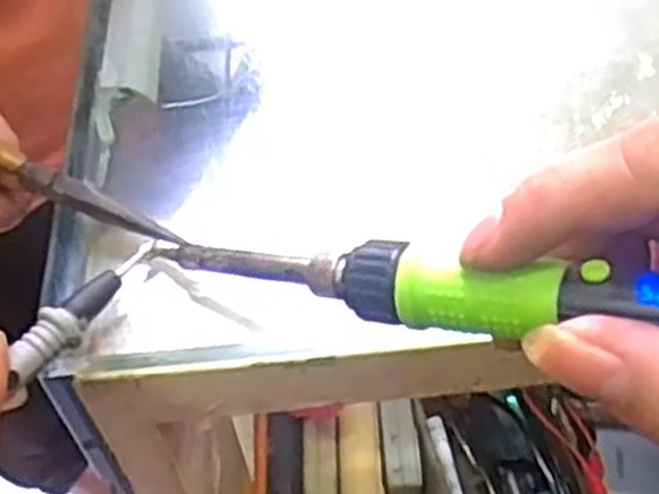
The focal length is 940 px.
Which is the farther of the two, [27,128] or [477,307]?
[27,128]

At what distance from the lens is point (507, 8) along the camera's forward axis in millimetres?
527

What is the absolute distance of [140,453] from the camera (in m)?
0.318

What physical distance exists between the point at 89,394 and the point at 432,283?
12.1 cm

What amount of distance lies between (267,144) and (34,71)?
165 mm

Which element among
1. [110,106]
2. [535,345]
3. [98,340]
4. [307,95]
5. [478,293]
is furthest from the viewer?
[307,95]

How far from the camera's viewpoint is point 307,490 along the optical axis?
557 millimetres

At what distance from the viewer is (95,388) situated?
283 millimetres

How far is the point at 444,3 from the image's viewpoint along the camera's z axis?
0.548m

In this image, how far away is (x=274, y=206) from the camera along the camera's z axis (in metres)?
0.512

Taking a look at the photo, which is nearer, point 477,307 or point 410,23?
point 477,307

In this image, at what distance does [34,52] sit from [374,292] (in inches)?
9.03

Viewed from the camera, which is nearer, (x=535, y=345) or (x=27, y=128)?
(x=535, y=345)

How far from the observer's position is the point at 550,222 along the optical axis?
0.201 m

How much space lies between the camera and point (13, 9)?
389 millimetres

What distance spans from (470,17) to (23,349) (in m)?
0.361

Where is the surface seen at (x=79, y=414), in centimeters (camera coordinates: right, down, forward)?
(-7.8, 5.2, 29.5)

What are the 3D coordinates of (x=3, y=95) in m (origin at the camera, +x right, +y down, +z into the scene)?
(-0.133, -0.062, 0.388)

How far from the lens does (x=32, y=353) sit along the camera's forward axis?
25.7cm

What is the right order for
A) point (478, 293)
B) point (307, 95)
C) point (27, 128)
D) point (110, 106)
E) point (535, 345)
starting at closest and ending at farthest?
point (535, 345) → point (478, 293) → point (110, 106) → point (27, 128) → point (307, 95)

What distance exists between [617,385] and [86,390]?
0.533 ft

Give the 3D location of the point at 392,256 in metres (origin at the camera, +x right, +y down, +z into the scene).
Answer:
(0.016, 0.002, 0.231)

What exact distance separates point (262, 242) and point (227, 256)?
0.237 meters
